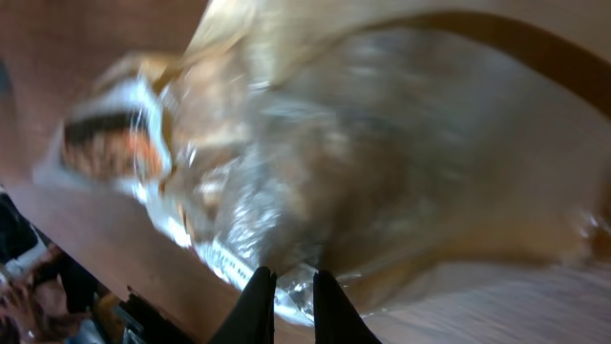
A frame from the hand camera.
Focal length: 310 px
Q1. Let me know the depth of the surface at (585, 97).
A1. Roughly 0.069 metres.

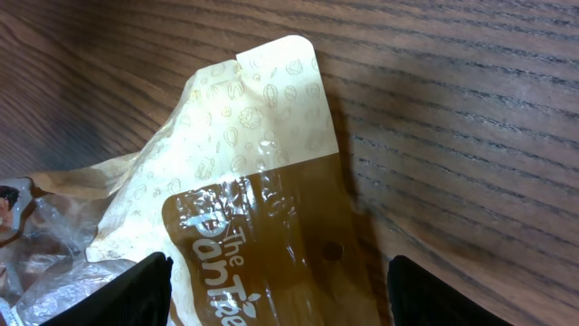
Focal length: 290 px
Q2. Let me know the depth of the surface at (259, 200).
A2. Roughly 0.100 metres.

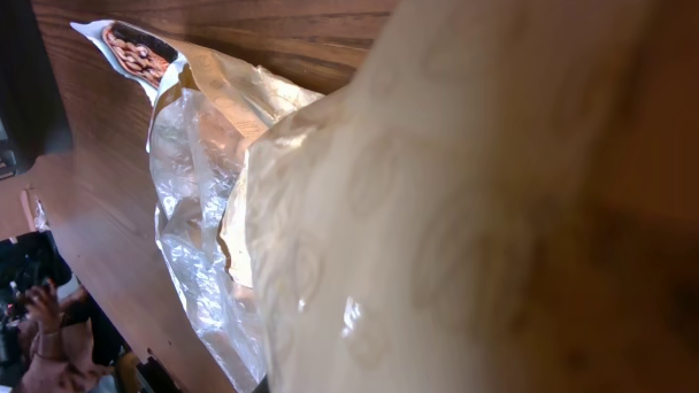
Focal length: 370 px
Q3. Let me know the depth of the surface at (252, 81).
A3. Roughly 0.147 metres.

